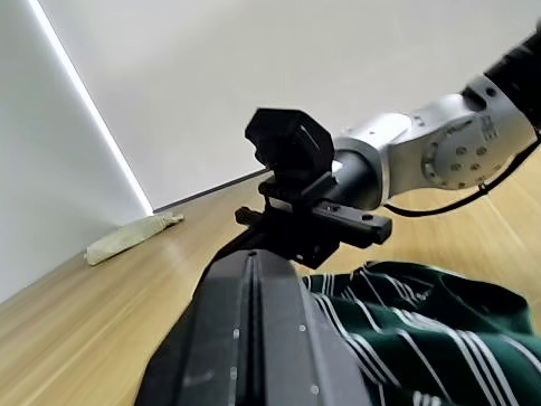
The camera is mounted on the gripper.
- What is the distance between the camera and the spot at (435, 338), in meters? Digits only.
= 0.177
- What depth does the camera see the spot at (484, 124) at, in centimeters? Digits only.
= 24.3
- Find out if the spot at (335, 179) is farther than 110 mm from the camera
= Yes.
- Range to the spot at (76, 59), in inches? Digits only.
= 35.7
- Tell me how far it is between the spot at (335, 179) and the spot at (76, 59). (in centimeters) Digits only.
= 95.5
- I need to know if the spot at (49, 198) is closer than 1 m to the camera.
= Yes.
